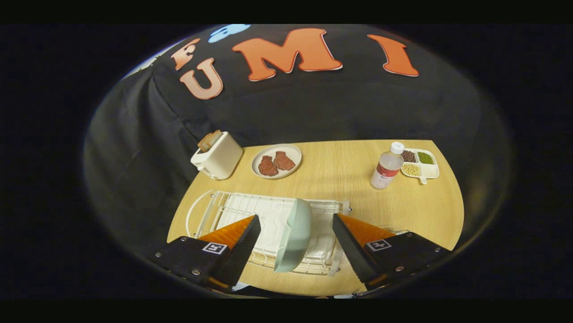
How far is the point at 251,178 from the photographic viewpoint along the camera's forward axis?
1.758ft

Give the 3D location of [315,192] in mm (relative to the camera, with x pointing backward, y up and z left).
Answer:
(-424, -84, -75)

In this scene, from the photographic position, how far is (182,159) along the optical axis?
81.8 cm

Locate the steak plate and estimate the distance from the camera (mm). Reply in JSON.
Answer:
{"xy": [276, 161], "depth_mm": 532}

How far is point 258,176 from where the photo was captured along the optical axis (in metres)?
0.531

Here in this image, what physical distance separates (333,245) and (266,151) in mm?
457

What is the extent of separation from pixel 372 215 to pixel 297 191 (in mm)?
237

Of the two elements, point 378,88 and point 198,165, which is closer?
point 378,88

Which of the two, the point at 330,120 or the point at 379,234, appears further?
the point at 330,120

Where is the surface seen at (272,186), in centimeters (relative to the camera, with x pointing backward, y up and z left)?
(-48.2, -7.2, 5.8)

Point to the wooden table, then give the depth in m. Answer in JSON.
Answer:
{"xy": [340, 170], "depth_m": 0.451}

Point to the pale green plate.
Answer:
(295, 235)

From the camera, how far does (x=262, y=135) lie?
67.1 cm

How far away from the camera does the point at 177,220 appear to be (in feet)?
1.608

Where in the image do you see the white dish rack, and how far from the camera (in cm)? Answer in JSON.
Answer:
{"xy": [268, 215], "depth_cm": 40.0}

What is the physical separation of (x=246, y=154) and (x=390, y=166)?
564 millimetres

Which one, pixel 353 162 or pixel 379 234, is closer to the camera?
pixel 379 234

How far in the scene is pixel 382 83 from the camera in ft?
1.081

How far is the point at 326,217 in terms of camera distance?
0.347 meters

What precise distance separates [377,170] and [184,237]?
377 mm

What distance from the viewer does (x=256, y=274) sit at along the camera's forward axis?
0.283m
